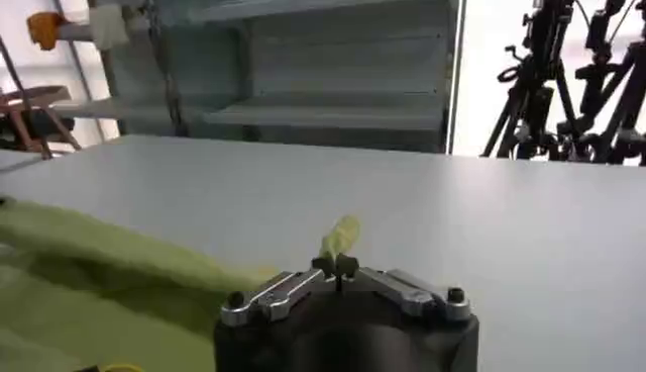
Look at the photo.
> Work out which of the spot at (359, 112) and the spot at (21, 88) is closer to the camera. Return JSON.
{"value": "spot at (359, 112)"}
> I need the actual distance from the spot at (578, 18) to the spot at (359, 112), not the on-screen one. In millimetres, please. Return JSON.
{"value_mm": 823}
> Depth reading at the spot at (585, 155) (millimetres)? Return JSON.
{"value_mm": 1001}
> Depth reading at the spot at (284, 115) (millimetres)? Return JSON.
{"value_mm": 1194}
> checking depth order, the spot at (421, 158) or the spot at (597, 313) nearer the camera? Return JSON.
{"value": "spot at (597, 313)"}
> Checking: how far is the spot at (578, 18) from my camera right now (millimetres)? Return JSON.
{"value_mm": 1138}
